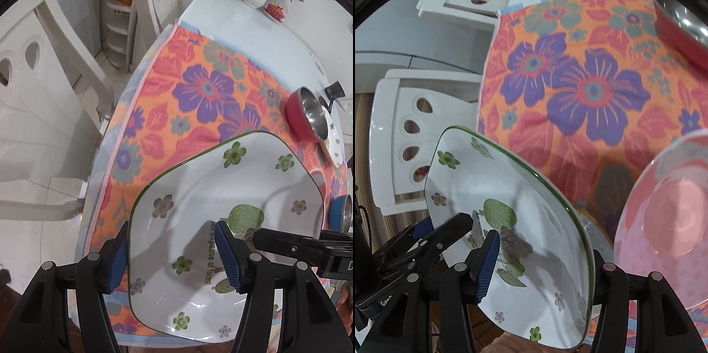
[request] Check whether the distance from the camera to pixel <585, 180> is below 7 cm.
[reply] no
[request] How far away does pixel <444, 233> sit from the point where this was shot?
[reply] 11.8 cm
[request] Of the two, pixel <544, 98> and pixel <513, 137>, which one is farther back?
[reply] pixel <513, 137>
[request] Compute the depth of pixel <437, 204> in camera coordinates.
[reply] 15.7 cm
